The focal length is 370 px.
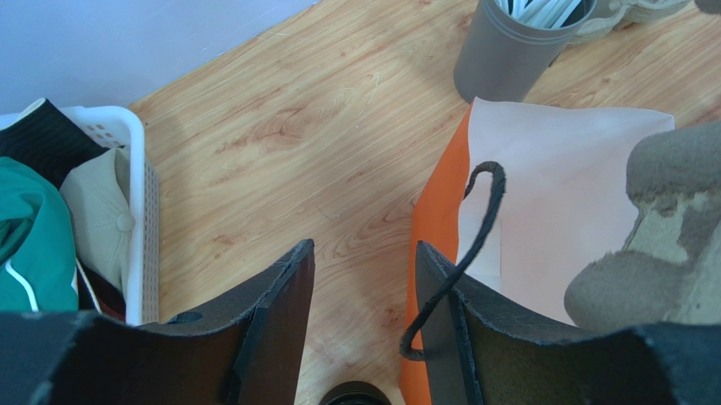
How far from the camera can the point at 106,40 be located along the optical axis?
409 mm

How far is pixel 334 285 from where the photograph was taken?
17.27 inches

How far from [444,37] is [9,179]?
508 mm

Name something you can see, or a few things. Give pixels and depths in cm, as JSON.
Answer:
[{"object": "grey straw cup", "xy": [499, 55], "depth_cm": 39.4}]

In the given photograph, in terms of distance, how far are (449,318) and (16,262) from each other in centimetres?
35.0

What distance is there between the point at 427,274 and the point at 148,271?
1.262 feet

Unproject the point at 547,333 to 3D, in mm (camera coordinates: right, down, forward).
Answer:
(31, 22, 62)

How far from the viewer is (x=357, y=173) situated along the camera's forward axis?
47.3 cm

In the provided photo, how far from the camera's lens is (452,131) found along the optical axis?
48.7 centimetres

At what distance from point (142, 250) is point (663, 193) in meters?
0.390

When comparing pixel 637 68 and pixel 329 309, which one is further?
pixel 637 68

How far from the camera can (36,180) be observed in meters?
0.292

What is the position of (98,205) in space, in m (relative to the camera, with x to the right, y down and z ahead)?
(-0.241, 0.000, 0.327)

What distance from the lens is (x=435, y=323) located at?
105mm

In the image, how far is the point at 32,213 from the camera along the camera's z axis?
0.283m

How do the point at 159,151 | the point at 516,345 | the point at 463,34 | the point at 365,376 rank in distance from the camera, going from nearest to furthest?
the point at 516,345
the point at 365,376
the point at 159,151
the point at 463,34

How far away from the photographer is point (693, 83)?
0.503m

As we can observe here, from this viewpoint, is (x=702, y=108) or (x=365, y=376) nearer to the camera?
(x=365, y=376)
